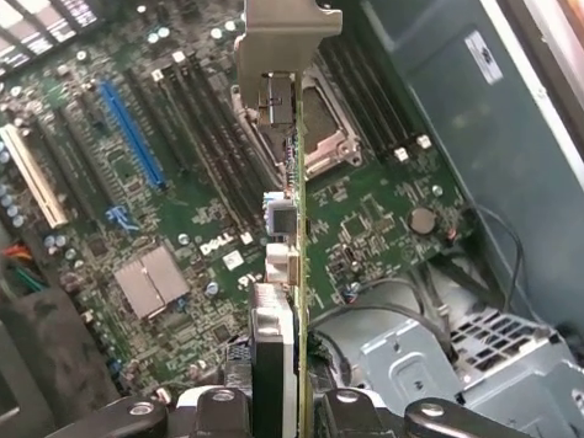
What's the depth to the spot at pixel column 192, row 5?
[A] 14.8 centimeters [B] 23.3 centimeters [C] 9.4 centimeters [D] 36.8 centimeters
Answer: [D]
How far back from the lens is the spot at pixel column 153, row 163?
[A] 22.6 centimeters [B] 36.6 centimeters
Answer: [B]
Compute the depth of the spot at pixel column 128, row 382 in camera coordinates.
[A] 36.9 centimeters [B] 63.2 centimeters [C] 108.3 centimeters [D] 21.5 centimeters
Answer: [A]
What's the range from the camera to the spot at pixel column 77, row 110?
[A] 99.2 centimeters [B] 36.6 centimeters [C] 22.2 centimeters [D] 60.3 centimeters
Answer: [B]
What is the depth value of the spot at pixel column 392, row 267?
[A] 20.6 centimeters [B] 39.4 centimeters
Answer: [B]
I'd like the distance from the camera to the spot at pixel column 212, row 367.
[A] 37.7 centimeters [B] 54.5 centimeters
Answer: [A]
